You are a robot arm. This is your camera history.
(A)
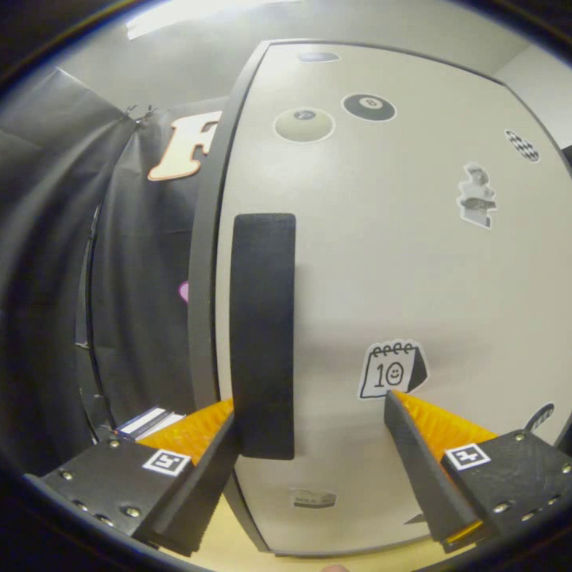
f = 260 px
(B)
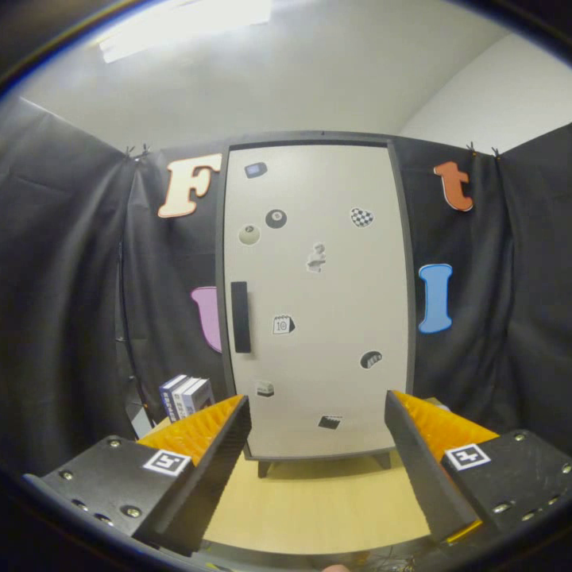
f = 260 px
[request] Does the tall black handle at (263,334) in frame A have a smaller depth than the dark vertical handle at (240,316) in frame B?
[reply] Yes.
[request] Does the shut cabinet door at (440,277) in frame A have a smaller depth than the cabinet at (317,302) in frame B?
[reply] Yes.
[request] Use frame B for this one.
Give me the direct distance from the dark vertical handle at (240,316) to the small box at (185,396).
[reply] 16.9 in.
